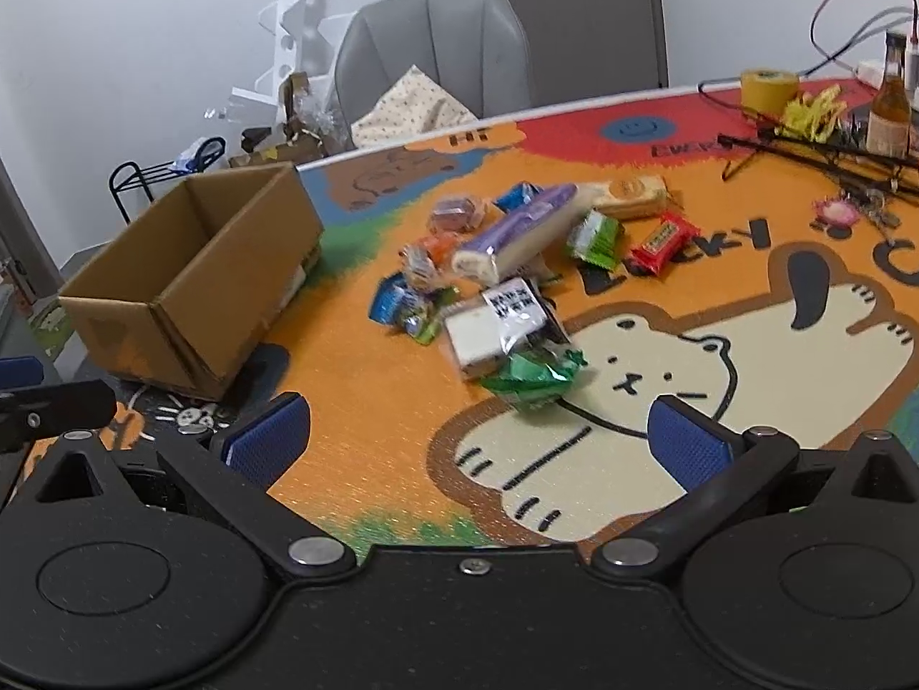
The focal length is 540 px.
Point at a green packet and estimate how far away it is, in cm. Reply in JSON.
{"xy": [536, 376], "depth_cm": 28.4}
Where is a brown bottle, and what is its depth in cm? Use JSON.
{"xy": [890, 118], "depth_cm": 42.5}
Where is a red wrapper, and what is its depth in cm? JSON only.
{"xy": [644, 260], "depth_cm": 38.9}
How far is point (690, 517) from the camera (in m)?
0.06
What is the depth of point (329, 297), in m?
0.46
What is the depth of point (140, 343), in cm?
33.6
